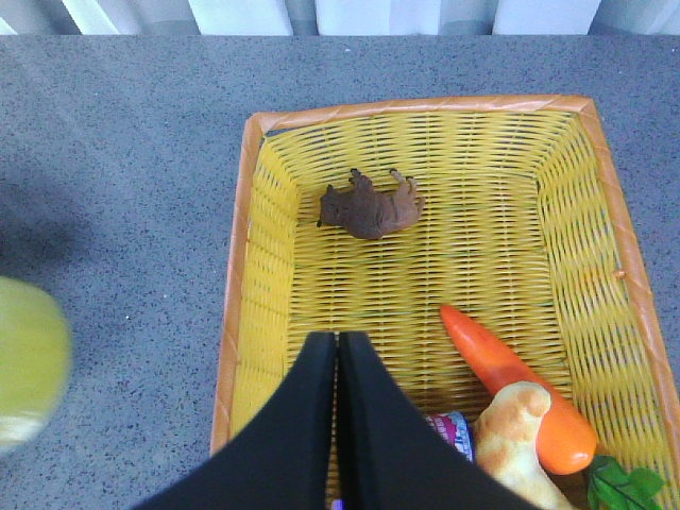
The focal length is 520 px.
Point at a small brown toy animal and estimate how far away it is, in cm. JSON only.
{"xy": [370, 207], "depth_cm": 43.5}
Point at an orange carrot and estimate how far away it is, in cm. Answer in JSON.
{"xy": [562, 436], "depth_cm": 34.0}
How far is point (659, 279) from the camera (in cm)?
43.2
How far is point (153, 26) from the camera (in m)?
0.57
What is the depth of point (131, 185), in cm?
49.6
